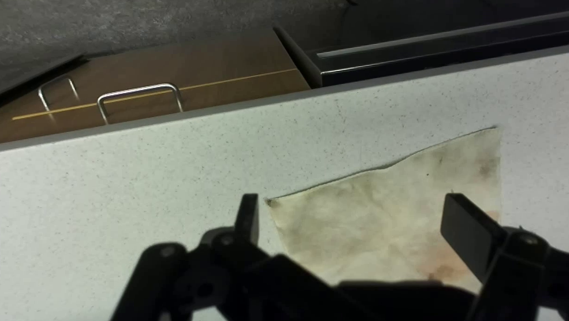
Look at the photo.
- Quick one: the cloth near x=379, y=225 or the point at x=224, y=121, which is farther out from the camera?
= cloth near x=379, y=225
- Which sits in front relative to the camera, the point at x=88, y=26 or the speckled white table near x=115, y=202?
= speckled white table near x=115, y=202
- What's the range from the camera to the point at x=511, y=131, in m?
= 0.409
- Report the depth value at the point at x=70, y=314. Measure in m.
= 0.468
